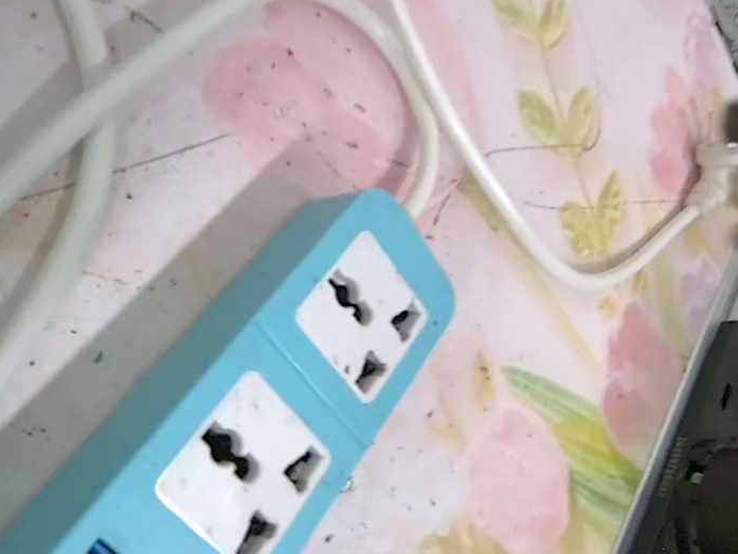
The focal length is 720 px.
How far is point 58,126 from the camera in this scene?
0.624 feet

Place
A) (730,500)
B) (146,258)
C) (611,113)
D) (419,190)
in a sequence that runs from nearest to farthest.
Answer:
(146,258)
(419,190)
(730,500)
(611,113)

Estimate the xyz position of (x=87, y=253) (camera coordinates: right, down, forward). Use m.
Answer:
(-0.069, -0.006, 0.198)

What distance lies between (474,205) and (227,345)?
5.08 inches

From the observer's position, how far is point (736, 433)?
0.362 metres

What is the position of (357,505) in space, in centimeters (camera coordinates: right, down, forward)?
(-0.2, 6.9, 23.6)

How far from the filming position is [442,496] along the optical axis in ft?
0.840

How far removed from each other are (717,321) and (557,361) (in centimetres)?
14.1

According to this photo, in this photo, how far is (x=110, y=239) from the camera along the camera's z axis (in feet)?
0.662

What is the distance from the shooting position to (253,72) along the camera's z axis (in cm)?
23.0

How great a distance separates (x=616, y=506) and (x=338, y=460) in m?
0.174

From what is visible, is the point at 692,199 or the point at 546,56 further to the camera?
the point at 692,199

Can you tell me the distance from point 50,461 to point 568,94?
24.6 centimetres

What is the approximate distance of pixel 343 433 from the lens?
0.199 m

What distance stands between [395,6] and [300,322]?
0.127 meters

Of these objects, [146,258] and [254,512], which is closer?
[254,512]

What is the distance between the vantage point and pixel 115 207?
0.204 meters

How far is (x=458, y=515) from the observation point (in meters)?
0.260

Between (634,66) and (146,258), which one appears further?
(634,66)

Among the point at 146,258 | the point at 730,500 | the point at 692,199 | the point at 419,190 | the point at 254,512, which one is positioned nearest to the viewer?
the point at 254,512

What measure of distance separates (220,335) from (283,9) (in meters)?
0.106

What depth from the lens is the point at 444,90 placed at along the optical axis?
0.882 feet

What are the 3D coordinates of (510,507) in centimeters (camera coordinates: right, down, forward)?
(5.6, 8.4, 27.5)
